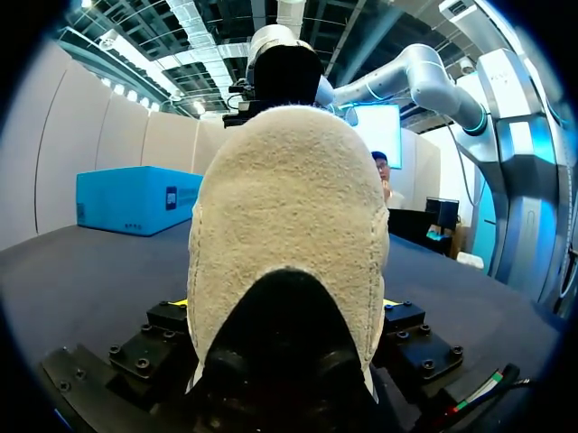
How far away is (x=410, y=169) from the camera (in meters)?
2.012

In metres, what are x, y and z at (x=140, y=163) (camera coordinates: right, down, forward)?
(-1.889, -0.732, 1.837)

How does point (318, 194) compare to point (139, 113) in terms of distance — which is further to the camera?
point (139, 113)

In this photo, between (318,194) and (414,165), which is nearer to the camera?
(318,194)

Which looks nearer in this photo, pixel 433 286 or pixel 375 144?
pixel 433 286

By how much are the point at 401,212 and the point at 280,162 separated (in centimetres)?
88.9

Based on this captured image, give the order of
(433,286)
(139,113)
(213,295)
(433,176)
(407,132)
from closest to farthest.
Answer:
(213,295) → (433,286) → (139,113) → (407,132) → (433,176)

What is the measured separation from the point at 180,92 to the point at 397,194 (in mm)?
6262

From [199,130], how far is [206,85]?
11.191ft

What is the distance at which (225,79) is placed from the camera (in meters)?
3.625

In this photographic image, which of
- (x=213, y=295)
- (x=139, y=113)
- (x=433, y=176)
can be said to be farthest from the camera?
(x=433, y=176)

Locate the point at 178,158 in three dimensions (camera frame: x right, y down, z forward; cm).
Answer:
(-150.4, -85.9, 222.5)

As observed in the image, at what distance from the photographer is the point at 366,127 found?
1.597 m

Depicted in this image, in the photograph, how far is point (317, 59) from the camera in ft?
0.452

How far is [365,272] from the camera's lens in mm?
53

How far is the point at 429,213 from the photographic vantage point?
0.763m

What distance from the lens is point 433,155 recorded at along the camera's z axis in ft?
6.969

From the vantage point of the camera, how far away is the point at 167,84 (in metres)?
3.653

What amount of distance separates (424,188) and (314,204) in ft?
9.298

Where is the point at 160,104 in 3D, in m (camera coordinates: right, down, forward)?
(-4.088, -3.746, 4.258)

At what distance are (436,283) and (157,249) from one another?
0.431m

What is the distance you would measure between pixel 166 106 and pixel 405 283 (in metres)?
7.065

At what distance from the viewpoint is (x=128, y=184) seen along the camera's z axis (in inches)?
11.07
